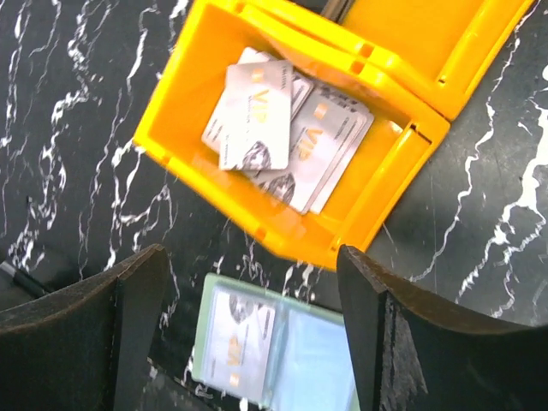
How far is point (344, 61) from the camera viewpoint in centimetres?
20.9

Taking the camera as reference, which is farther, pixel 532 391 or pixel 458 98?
pixel 458 98

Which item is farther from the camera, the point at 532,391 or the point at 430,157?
the point at 430,157

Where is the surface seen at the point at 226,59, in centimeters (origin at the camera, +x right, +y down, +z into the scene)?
(-3.7, -11.3, 28.8)

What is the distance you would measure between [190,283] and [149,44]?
23.6 centimetres

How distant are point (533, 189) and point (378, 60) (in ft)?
0.447

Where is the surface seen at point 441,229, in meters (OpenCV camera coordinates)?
(0.119, 0.017, 0.263)

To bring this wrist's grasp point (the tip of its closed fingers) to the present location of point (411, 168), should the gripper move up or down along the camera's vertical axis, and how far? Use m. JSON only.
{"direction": "up", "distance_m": 0.043}

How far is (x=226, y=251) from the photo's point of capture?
0.336 m

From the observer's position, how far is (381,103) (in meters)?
0.233

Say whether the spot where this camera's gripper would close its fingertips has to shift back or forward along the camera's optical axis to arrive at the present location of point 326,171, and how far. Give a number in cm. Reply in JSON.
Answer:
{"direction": "forward", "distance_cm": 13.6}

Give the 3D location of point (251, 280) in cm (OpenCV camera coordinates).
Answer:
(-2.0, 6.6, 32.7)

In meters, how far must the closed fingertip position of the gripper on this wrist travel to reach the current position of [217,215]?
0.194

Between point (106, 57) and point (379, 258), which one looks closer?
point (379, 258)

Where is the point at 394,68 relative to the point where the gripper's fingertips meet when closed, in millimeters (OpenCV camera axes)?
(75, -93, 52)

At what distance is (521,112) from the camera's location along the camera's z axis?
0.241 meters

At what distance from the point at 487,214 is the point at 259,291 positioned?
18.5 cm

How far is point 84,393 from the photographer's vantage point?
7.8 cm

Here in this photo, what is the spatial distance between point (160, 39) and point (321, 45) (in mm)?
208

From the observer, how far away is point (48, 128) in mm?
427

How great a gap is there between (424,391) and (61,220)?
451mm

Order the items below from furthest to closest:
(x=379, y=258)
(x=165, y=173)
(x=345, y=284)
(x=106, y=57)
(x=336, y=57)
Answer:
(x=106, y=57), (x=165, y=173), (x=379, y=258), (x=336, y=57), (x=345, y=284)

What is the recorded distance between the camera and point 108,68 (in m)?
0.384

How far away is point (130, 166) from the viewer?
0.378m

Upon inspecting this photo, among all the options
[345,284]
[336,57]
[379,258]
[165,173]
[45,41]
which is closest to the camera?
[345,284]

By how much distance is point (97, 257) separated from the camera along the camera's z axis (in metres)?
0.404

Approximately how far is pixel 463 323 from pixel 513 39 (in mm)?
249
